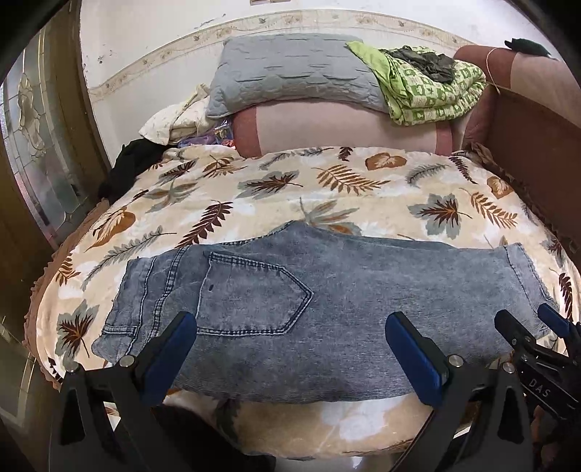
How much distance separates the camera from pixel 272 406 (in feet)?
0.563

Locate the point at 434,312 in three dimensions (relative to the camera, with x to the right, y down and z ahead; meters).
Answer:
(0.169, 0.087, 0.211)

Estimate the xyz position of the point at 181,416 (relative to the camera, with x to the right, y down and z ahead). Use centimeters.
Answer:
(-11.3, 18.5, 15.3)

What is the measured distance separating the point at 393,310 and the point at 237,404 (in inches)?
7.81

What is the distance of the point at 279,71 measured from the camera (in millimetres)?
568

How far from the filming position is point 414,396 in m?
0.156

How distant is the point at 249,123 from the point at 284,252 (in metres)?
0.561

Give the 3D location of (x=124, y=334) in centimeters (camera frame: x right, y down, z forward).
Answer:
(-19.8, 11.2, 19.0)

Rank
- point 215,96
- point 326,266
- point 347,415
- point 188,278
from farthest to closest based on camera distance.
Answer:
point 215,96, point 326,266, point 188,278, point 347,415

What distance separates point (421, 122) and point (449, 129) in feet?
0.677

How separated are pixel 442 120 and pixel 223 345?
92.7cm

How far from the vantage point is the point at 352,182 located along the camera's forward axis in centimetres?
48.6

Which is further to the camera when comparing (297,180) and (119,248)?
(297,180)

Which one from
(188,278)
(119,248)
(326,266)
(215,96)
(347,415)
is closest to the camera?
(347,415)

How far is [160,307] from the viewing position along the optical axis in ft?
0.703

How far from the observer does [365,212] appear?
39.8 cm

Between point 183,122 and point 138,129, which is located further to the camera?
point 138,129

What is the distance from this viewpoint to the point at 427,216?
0.370 meters

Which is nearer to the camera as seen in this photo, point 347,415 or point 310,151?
point 347,415

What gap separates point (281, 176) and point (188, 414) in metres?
0.517

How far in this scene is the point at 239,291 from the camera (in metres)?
0.243

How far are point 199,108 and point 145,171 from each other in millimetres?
306

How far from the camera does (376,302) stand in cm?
23.6
